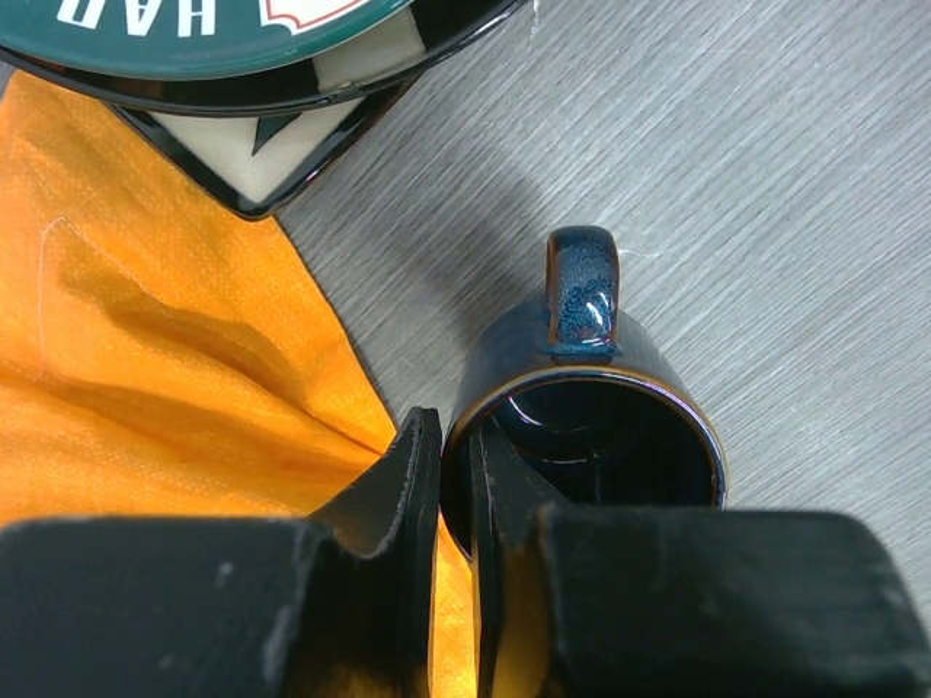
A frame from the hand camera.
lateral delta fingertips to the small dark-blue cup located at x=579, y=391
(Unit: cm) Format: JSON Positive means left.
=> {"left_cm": -4.0}
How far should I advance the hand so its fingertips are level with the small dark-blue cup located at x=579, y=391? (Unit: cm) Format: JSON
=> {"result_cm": 2.6}
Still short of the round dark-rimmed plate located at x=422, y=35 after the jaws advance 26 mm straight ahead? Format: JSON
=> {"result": true}
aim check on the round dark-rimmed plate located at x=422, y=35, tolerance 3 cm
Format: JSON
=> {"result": false}
